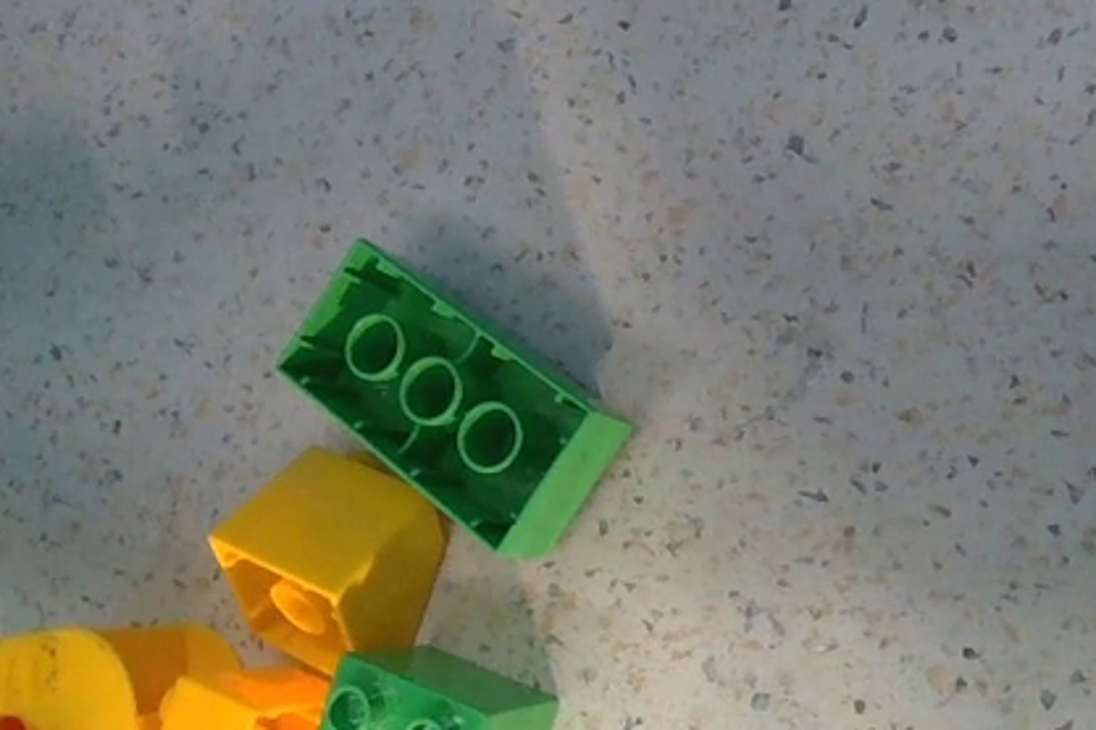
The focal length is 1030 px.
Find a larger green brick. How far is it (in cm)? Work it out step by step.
Location: (511, 445)
Edges: (311, 312), (584, 500)
Apparent size = √((584 − 311)² + (500 − 312)²) = 331 px
Real size ≈ 6.7 cm
Distance from the camera = focal length × real size / apparent size = 1030 × 6.7 / 331 = 20.8 cm
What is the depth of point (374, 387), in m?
0.20
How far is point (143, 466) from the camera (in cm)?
23.9
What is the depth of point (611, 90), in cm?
21.5
